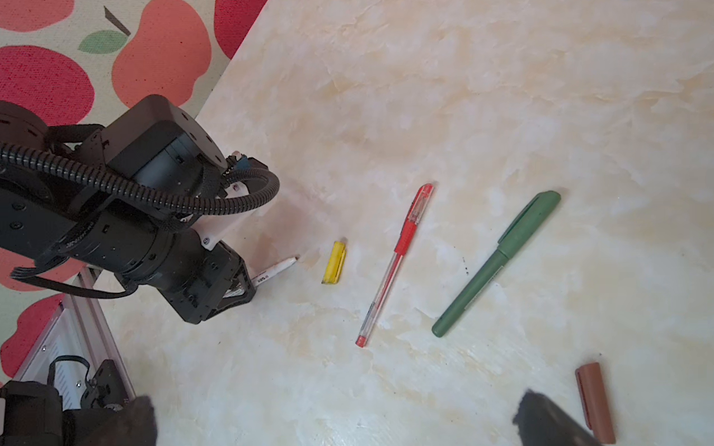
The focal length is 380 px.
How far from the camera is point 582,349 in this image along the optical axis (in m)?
0.267

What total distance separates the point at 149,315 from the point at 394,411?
372mm

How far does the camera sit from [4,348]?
0.614 meters

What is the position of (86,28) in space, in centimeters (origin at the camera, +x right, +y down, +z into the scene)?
(-39.4, -26.4, 50.8)

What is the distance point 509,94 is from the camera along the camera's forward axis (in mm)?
349

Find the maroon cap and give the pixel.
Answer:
(595,403)

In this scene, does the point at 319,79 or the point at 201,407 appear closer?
the point at 201,407

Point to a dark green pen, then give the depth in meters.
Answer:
[491,269], 0.302 meters

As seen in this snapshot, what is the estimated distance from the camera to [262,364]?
38.8 cm

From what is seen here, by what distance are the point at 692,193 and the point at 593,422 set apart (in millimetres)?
155

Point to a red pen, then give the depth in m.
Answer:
(395, 260), 0.349 m

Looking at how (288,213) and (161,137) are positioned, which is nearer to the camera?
(161,137)

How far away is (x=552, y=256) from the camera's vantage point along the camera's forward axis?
0.292 meters

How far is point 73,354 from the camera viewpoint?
568 millimetres

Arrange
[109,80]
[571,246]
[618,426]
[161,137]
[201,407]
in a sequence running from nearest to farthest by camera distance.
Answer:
[161,137] → [618,426] → [571,246] → [201,407] → [109,80]

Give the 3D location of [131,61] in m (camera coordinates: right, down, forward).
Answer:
(-0.361, -0.242, 0.565)

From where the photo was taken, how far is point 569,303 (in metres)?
0.278

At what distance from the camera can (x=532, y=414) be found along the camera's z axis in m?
0.099

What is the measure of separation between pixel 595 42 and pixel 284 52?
391 mm

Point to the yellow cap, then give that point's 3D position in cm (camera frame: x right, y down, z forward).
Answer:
[334,262], at (-2.4, 3.6, 37.6)

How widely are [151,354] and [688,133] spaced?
1.894ft
